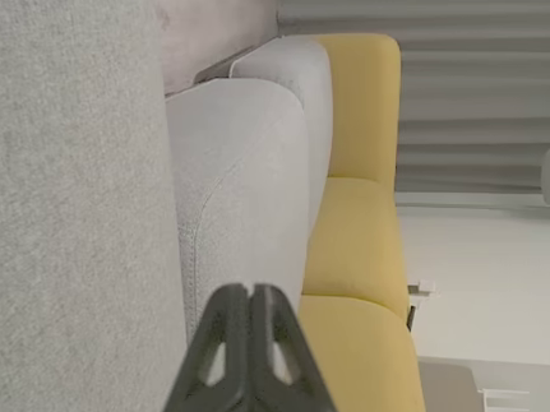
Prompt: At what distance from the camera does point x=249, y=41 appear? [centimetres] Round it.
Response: 269 cm

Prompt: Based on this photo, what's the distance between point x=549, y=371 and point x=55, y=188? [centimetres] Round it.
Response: 203 cm

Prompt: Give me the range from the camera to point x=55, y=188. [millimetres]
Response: 222 mm

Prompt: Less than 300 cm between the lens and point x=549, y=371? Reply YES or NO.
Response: YES

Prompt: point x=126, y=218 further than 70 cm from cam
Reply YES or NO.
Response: NO

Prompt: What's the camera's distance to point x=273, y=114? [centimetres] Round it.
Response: 121 cm

